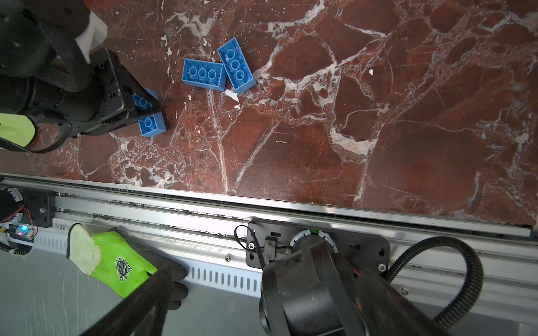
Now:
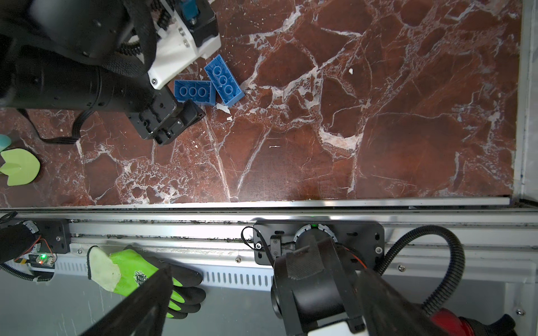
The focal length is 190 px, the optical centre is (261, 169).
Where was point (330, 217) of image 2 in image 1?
[332, 224]
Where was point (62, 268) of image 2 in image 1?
[41, 243]
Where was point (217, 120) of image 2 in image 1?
[224, 107]
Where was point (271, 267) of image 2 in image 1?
[261, 271]
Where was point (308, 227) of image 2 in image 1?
[308, 232]
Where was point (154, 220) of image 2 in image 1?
[144, 204]
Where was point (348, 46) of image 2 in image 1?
[371, 45]
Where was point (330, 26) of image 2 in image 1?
[354, 22]
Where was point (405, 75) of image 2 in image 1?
[428, 82]
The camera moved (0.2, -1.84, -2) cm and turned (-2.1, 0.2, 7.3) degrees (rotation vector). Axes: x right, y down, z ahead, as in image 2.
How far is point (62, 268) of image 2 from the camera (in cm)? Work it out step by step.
Match in image 1: (41, 243)
Lens distortion: small, but non-square pixels can throw off triangulation
Estimated depth ~ 42.1 cm
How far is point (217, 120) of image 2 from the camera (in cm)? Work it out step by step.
Match in image 1: (224, 107)
Lens distortion: small
With the camera's turn undone = (224, 107) rotated by (2.1, -0.2, -7.3) degrees = (215, 105)
Shift in y = 105 - 120 = -15 px
Pixels from centre = 105 - 169 = -64 px
Depth = (focal length * move down - pixels from centre * move ahead) / shift = (190 * (-1.84) - (-64) * (-2)) / (-15) = (-349.6 - 128) / (-15) = -477.6 / (-15) = 31.8 cm
